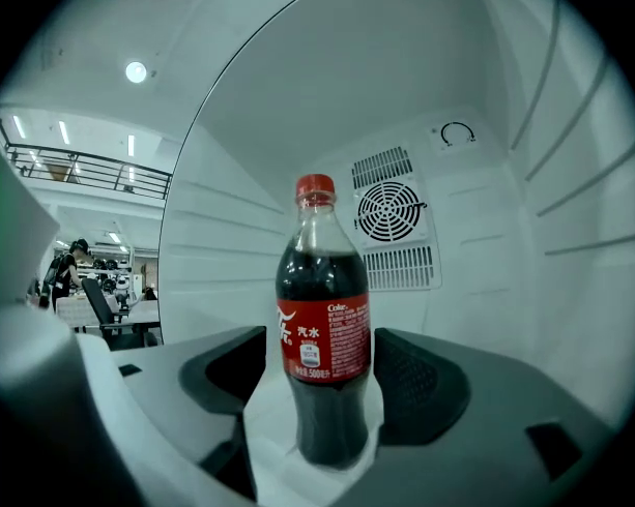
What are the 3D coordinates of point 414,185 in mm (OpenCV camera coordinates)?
(127, -89, 175)

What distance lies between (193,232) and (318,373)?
20.1 cm

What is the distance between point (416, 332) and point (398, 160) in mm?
237

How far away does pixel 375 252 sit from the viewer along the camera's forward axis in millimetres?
207

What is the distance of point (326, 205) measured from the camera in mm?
96

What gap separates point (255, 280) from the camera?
23.1 centimetres

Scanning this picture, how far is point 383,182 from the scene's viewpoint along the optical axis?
201 millimetres

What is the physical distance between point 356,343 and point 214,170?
0.27m

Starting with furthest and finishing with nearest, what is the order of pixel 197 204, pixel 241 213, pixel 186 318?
1. pixel 241 213
2. pixel 197 204
3. pixel 186 318

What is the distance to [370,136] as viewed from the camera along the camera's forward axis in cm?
20.8

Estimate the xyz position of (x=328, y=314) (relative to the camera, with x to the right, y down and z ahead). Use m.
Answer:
(0.006, 0.030, 0.073)

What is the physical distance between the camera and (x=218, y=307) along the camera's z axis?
179mm

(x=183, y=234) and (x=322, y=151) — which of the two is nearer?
(x=183, y=234)

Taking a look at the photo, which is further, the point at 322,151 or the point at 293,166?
the point at 293,166

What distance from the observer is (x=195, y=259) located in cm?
16.3

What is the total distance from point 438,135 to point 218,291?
0.37 m

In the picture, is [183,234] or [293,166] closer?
[183,234]

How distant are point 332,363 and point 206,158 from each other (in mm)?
275

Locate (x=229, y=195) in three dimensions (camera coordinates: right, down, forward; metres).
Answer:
(-0.132, -0.087, 0.208)

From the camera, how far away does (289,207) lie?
0.31m

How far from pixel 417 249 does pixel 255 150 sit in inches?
11.49

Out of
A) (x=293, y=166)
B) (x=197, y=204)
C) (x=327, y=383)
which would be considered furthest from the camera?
(x=293, y=166)

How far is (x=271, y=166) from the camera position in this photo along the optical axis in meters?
0.27
